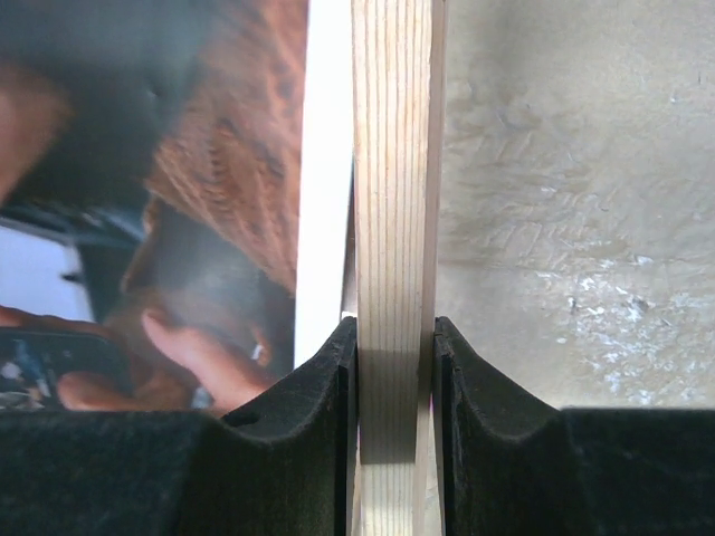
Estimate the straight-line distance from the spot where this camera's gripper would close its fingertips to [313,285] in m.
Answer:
0.039

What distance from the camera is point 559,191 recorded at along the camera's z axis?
0.155m

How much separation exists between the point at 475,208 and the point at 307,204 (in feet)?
0.184

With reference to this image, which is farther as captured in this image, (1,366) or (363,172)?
(1,366)

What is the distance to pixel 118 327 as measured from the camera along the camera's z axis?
19.9 cm

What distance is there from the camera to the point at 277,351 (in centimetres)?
18.9

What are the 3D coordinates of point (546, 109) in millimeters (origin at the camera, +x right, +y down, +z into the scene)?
(59, -49, 146)

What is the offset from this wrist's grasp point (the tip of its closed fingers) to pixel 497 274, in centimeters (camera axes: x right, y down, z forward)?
(3.8, -1.6, 2.0)

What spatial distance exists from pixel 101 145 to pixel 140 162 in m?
0.014

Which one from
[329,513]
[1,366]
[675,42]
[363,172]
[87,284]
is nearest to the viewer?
[329,513]

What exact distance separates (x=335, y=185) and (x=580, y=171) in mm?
79

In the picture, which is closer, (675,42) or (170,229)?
(675,42)

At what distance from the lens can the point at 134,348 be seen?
20.2 cm

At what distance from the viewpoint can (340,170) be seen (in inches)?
6.11

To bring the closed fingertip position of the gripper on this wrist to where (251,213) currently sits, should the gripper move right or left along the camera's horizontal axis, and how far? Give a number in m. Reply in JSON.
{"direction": "left", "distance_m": 0.048}

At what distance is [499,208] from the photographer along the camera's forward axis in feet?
0.526

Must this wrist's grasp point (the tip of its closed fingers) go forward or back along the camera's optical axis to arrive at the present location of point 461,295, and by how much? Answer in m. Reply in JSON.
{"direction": "forward", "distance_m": 0.026}

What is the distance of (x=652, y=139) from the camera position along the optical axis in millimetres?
144

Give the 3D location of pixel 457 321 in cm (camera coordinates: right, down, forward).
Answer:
(3.8, 2.0, 17.9)

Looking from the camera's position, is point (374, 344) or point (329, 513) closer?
point (329, 513)

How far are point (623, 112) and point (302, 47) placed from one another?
0.099 meters

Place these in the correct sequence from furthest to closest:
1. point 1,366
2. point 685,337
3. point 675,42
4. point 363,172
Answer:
point 1,366 > point 685,337 > point 675,42 > point 363,172

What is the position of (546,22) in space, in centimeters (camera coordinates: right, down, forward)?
(5.5, -7.2, 13.7)

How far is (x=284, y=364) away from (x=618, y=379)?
0.129 metres

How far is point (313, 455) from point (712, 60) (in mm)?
155

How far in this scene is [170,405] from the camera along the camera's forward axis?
0.690ft

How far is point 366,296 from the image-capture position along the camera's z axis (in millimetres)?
113
